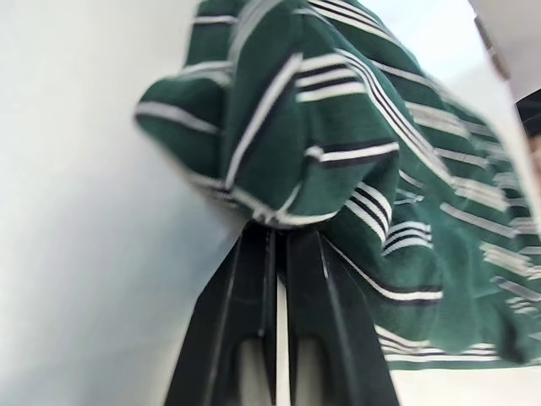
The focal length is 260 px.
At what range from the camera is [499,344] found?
0.576 feet

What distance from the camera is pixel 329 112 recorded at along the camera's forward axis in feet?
0.235

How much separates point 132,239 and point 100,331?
0.025 meters

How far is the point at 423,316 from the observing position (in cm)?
9.5

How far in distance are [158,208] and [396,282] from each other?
3.26 inches

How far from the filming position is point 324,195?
75 millimetres

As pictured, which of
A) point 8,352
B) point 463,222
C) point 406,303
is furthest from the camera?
point 463,222

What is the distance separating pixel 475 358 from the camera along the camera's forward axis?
0.523 feet

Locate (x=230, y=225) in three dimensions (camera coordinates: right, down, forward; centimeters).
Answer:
(-1.3, 0.3, 8.3)

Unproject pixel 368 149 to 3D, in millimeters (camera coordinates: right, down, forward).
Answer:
(29, -20, 78)

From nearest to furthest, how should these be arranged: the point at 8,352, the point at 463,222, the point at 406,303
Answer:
the point at 8,352
the point at 406,303
the point at 463,222

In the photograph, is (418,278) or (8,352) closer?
(8,352)

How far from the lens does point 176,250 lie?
0.262ft

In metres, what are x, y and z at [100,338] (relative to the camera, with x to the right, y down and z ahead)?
(-0.046, 0.033, 0.069)

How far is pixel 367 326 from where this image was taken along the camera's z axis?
0.190 ft

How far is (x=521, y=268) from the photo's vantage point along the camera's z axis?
197 millimetres

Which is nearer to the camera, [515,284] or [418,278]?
[418,278]

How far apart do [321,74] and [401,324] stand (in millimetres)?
85

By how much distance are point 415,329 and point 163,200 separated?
0.100 meters

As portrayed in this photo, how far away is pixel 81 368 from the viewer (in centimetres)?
6.6

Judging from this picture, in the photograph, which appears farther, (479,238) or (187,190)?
(479,238)

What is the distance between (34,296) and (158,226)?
0.111 ft

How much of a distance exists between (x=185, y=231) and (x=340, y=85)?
63 millimetres
